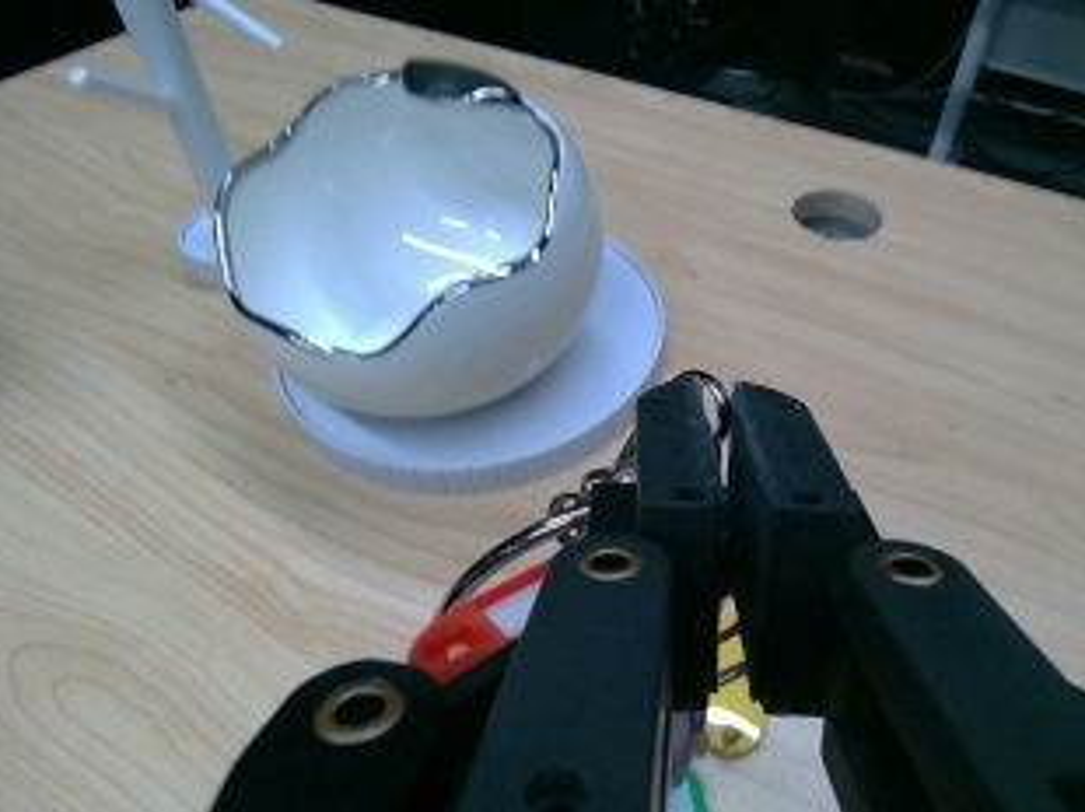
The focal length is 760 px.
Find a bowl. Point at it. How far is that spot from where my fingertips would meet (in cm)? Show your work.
Where the fingertips would meet: at (713, 463), depth ≈ 11.2 cm
Bowl: at (411, 236), depth ≈ 33.4 cm
Ahead = object depth - fingertip depth = 33.4 - 11.2 = 22.2 cm
Right of the fingertips ≈ -11.5 cm
Down from the fingertips ≈ -8.7 cm
Total distance = √(ahead² + right² + down²) = √(22.2² + (-11.5)² + (-8.7)²) = 26.5 cm
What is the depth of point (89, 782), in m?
0.220
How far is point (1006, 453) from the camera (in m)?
0.309
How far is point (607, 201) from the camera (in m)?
0.425
